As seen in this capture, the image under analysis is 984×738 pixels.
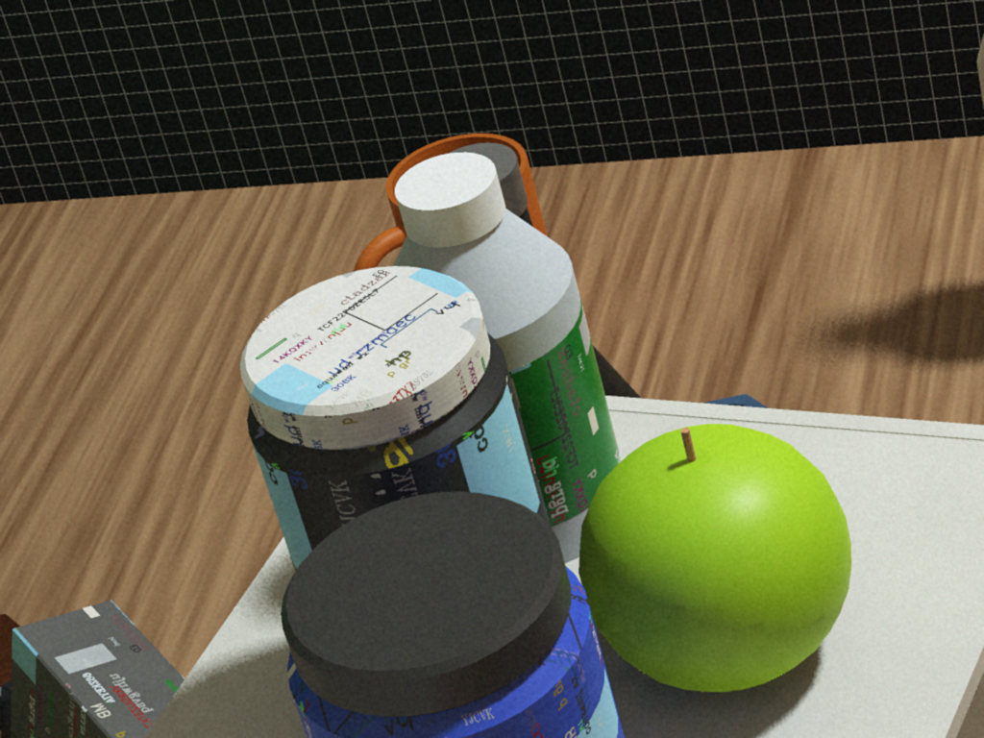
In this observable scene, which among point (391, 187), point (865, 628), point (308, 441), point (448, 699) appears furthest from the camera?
point (391, 187)

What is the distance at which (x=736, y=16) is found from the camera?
5.775 feet

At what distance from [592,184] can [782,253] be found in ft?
0.441

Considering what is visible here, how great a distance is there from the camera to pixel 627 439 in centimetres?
95.0

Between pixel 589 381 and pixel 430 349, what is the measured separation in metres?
0.102

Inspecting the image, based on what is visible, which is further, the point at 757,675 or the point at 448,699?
the point at 757,675

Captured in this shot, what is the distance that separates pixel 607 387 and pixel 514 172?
0.301 ft

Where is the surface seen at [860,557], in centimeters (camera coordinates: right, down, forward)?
(10.9, 5.6, 87.8)

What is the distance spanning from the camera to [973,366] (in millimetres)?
1346

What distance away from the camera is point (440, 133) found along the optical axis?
6.097 feet

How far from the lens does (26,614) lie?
1354 mm

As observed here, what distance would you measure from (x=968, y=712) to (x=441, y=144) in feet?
1.800

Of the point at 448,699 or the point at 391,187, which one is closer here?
the point at 448,699

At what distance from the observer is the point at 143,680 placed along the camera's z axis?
1.010 meters

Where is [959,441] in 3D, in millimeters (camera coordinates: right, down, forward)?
(143, 22, 912)

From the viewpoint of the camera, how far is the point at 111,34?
73.56 inches

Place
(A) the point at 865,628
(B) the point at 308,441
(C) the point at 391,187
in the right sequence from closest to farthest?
1. (B) the point at 308,441
2. (A) the point at 865,628
3. (C) the point at 391,187

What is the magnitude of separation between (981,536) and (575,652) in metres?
0.190

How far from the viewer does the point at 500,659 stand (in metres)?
0.711

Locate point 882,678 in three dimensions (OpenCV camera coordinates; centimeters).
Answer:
(10.9, 8.7, 83.3)

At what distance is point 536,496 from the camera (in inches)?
32.95

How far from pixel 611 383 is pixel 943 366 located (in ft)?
1.166
